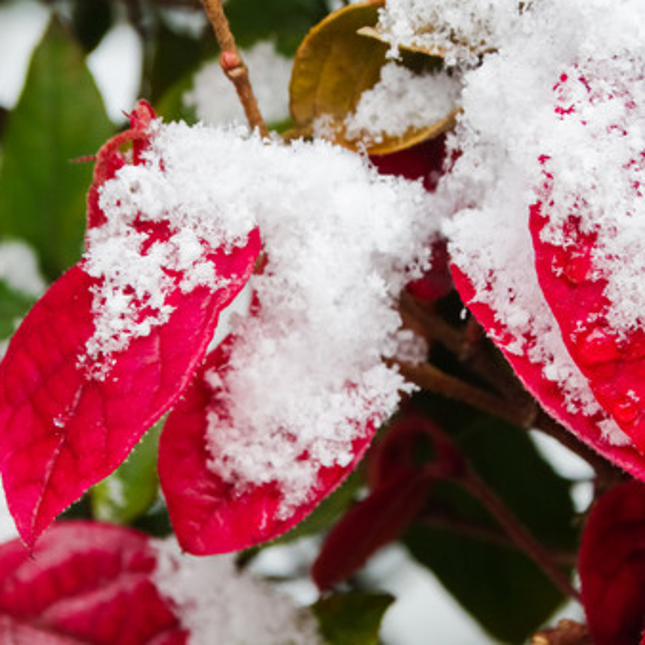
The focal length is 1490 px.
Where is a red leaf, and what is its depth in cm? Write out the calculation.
Location: (71, 388)
Endpoints: (18, 525), (151, 109)
Apparent size = sqrt((151 - 18)^2 + (525 - 109)^2) = 437 px
Actual size ≈ 5.2 cm
Depth = focal length * actual size / apparent size = 1490 * 5.2 / 437 = 17.7 cm
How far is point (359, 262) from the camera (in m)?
0.196
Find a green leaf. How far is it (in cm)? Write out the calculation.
Location: (50, 153)
Endpoints: (42, 271), (62, 27)
Apparent size = sqrt((62 - 42)^2 + (271 - 27)^2) = 245 px
Actual size ≈ 4.3 cm
Depth = focal length * actual size / apparent size = 1490 * 4.3 / 245 = 26.2 cm
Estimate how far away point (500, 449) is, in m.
0.304
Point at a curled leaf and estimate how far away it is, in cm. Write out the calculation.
Location: (218, 497)
Endpoints: (168, 418), (285, 531)
Apparent size = sqrt((285 - 168)^2 + (531 - 418)^2) = 163 px
Actual size ≈ 2.1 cm
Depth = focal length * actual size / apparent size = 1490 * 2.1 / 163 = 19.2 cm
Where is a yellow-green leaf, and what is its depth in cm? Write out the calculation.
Location: (350, 79)
Endpoints: (317, 25), (392, 151)
Apparent size = sqrt((392 - 317)^2 + (151 - 25)^2) = 147 px
Actual size ≈ 2.0 cm
Depth = focal length * actual size / apparent size = 1490 * 2.0 / 147 = 20.3 cm
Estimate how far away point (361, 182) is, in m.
0.197
